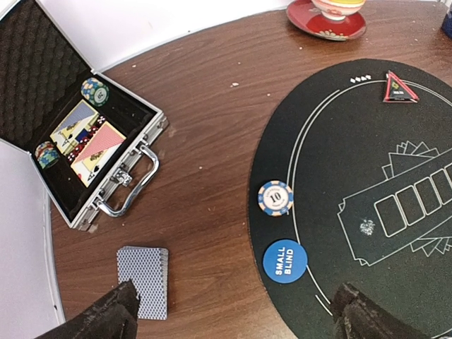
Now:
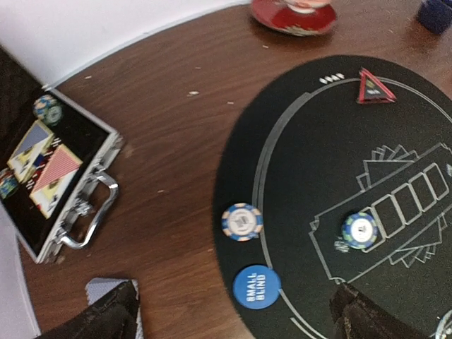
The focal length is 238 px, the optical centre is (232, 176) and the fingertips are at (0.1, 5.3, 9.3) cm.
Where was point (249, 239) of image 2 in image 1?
[281, 214]
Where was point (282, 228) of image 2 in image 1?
[311, 207]
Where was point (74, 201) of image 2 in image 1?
[116, 171]
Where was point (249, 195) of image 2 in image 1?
[283, 174]
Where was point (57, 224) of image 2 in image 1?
[95, 193]
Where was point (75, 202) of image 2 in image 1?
[116, 172]
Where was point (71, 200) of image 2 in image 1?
[112, 171]
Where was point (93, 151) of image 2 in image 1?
[139, 128]
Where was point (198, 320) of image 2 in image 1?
[225, 292]
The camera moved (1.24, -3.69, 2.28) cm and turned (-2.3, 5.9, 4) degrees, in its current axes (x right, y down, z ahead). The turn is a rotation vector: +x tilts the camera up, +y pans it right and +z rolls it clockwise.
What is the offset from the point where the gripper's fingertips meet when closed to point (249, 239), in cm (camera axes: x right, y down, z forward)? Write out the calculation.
Match in image 1: (281, 214)
Lens distortion: small
Corrected for the turn = (281, 214) rotated by (2.3, -5.9, -4) degrees = (258, 201)
Shift in y = 201 − 239 = -38 px
Pixels from centre = 201 − 176 = 25 px
Depth = (focal length × move down − pixels from centre × move ahead) / shift = (238 × (-3.69) − 25 × 2.28) / (-38) = (-878.22 − 57) / (-38) = -935.22 / (-38) = 24.6 cm
Right of the camera ≈ 1.9 cm
Down from the camera ≈ 6.6 cm
Offset = (right, down, depth) − fingertips = (1.9, 6.6, 24.6) − (0.1, 5.3, 9.3) = (1.8, 1.3, 15.3) cm
Would closing now pinch that exact spot? no
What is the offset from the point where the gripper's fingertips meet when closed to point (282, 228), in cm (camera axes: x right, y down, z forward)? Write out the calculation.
Match in image 1: (311, 207)
Lens distortion: small
Corrected for the turn = (311, 207) rotated by (2.3, -5.9, -4) degrees = (286, 192)
Shift in y = 192 − 228 = -36 px
Pixels from centre = 192 − 176 = 16 px
Depth = (focal length × move down − pixels from centre × move ahead) / shift = (238 × (-3.69) − 16 × 2.28) / (-36) = (-878.22 − 36.48) / (-36) = -914.7 / (-36) = 25.4 cm
Right of the camera ≈ 5.5 cm
Down from the camera ≈ 5.7 cm
Offset = (right, down, depth) − fingertips = (5.5, 5.7, 25.4) − (0.1, 5.3, 9.3) = (5.4, 0.4, 16.1) cm
Would closing now pinch that exact spot? no
